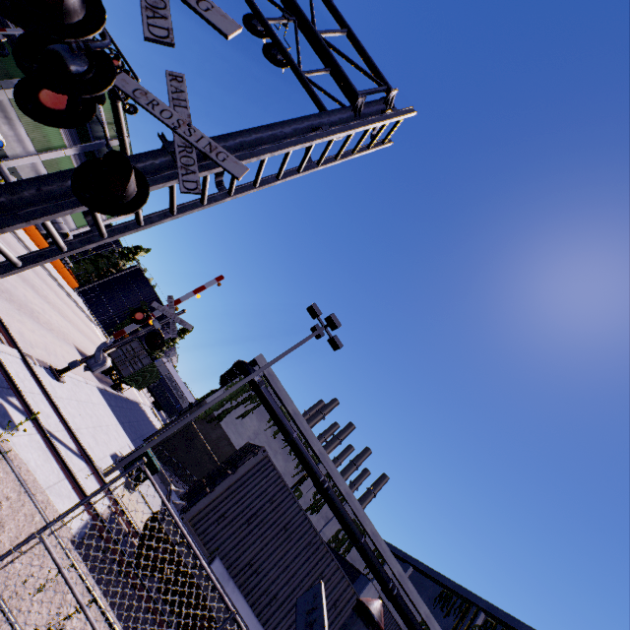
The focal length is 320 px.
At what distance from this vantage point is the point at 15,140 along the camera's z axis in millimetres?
32781

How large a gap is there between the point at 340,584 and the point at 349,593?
42 centimetres

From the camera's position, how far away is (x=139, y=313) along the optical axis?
13.3 meters

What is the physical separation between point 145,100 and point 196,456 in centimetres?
2524

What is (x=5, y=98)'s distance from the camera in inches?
1141

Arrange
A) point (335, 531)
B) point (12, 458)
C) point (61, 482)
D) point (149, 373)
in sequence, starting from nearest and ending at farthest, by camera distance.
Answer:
point (12, 458) < point (61, 482) < point (335, 531) < point (149, 373)

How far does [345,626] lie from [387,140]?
7592 mm

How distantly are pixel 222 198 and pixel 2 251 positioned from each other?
2.73 meters

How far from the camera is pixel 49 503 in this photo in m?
6.03

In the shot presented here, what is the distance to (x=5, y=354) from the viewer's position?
848 cm

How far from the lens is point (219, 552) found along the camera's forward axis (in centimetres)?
815

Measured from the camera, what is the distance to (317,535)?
360 inches

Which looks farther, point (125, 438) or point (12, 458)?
point (125, 438)

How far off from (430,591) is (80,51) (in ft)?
154

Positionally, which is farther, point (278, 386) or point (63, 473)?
point (278, 386)

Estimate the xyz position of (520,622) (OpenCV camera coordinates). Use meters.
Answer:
(16.77, 25.13, 25.73)

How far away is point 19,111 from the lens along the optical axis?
30703 millimetres

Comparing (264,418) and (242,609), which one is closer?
(242,609)

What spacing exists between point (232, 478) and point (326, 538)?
21.8 metres

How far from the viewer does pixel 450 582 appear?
32188 mm

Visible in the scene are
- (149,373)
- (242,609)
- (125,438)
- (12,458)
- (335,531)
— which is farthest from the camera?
(149,373)

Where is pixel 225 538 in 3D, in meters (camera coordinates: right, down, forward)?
(-2.35, 5.91, 8.31)

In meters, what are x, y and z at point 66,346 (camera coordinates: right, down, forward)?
(-14.68, 1.89, 18.61)
